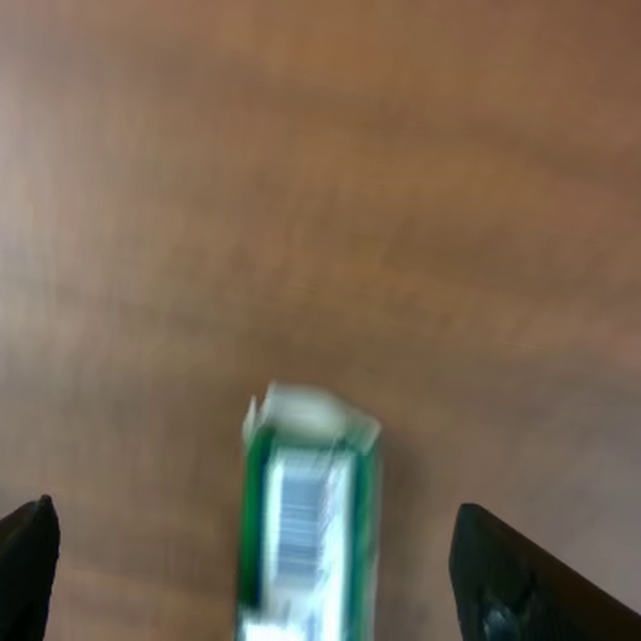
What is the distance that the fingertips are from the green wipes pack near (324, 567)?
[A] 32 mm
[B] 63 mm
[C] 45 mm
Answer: [C] 45 mm
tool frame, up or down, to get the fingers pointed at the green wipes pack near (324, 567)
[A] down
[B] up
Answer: [A] down
